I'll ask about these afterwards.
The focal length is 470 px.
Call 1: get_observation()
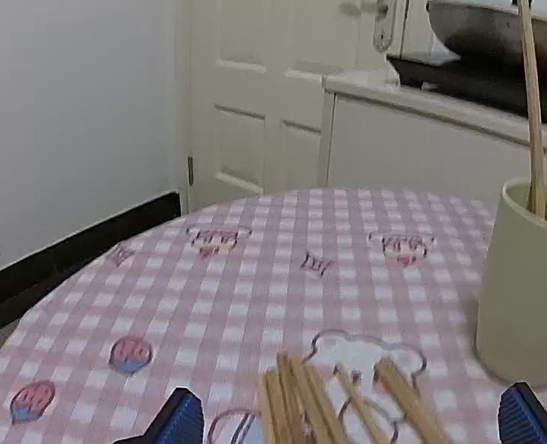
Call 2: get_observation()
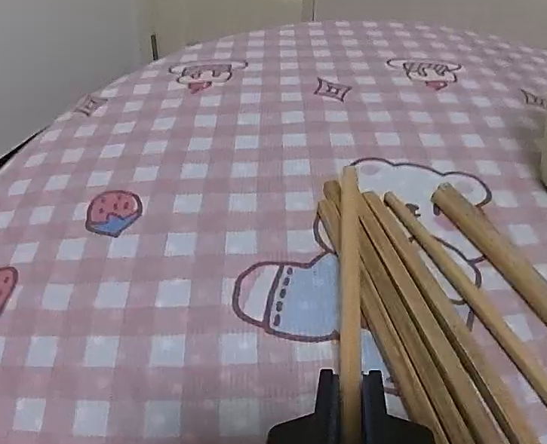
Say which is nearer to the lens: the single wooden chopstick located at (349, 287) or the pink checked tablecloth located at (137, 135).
The single wooden chopstick
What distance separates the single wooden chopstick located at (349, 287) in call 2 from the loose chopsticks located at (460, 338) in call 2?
0.04 metres
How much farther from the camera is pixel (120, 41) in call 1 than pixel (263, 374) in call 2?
1.31 metres
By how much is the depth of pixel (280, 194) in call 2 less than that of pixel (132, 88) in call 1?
1.35 metres
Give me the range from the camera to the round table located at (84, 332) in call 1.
0.27 metres
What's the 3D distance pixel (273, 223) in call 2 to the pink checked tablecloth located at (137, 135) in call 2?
0.10 metres
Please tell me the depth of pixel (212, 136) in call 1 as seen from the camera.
1.64 metres
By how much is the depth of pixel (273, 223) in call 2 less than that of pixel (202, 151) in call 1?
1.52 metres
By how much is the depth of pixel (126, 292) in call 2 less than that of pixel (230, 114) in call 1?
1.38 metres
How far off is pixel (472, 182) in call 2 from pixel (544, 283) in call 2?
0.07 metres
